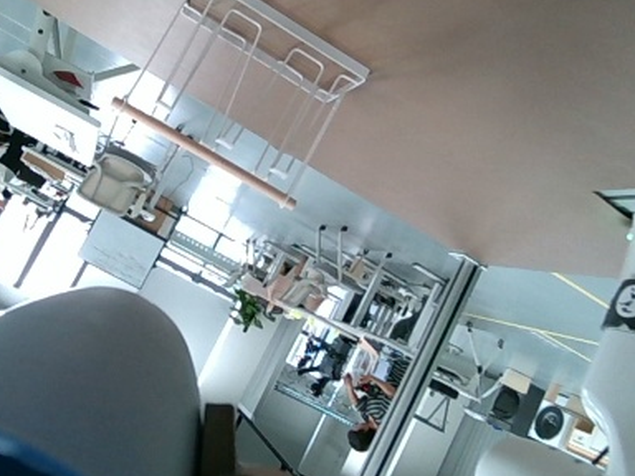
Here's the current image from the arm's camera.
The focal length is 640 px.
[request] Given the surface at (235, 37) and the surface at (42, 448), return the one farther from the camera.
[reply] surface at (235, 37)
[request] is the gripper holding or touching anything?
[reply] no, it doesn't look like it's holding or touching anything.
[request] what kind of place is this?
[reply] an open office or lab space
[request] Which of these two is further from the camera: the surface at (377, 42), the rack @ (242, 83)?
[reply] rack @ (242, 83)
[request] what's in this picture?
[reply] a tilted view of a white wire rack with a wooden rod on a brown tabletop, with a busy workspace with chairs, a plant and a person in a striped shirt behind it.
